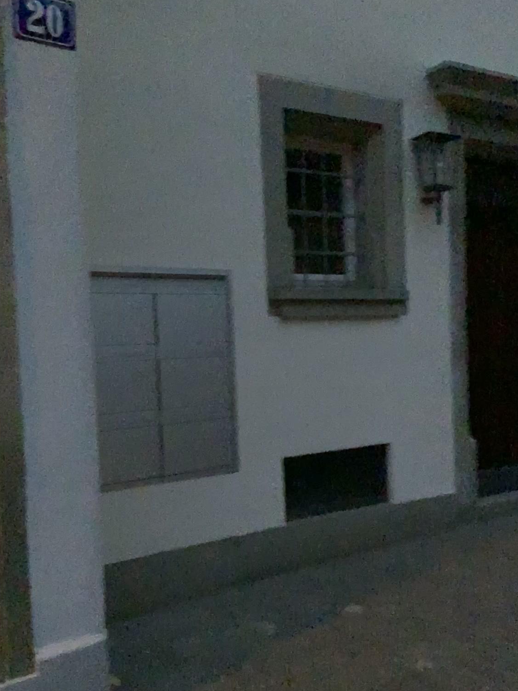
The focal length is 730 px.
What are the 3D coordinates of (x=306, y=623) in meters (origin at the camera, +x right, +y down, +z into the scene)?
(0.21, 1.22, 3.17)

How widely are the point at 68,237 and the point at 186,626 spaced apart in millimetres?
1796

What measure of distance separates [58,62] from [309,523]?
264 cm

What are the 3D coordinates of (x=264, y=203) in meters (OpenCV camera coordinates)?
(0.03, -0.75, 3.87)

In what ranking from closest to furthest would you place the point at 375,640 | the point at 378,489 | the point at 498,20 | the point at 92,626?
1. the point at 92,626
2. the point at 375,640
3. the point at 378,489
4. the point at 498,20

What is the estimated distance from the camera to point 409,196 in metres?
4.34

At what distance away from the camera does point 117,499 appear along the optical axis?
132 inches

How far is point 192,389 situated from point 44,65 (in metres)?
1.69

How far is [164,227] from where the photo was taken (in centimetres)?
353

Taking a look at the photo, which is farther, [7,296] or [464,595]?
[464,595]

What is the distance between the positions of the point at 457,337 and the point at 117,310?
2221mm

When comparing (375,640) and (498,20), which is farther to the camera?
(498,20)

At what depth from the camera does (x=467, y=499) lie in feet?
15.0

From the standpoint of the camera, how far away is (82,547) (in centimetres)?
243

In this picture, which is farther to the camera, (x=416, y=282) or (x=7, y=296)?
(x=416, y=282)

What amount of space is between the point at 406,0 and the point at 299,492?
292cm

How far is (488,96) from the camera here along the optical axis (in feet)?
14.9

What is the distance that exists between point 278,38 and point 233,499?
2448 millimetres

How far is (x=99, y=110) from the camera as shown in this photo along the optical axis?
339 cm

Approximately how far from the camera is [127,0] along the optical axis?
11.4ft

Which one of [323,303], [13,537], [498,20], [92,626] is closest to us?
[13,537]

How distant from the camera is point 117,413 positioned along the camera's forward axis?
11.1 ft

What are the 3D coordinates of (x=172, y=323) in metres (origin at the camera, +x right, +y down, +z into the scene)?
(-0.42, -0.10, 3.54)
